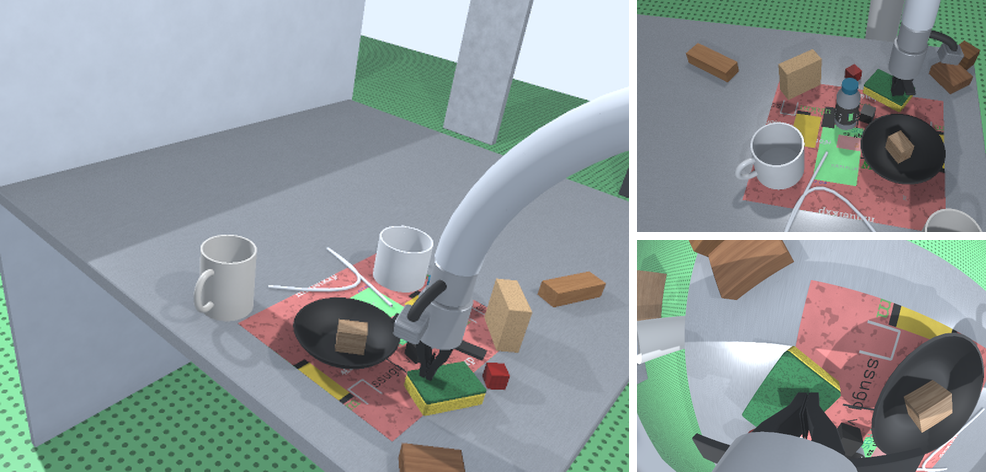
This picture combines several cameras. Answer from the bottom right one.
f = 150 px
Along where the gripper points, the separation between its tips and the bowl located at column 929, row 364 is 30 millimetres.
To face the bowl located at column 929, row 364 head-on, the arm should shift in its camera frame up.
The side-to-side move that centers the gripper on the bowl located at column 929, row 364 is 124 millimetres right.
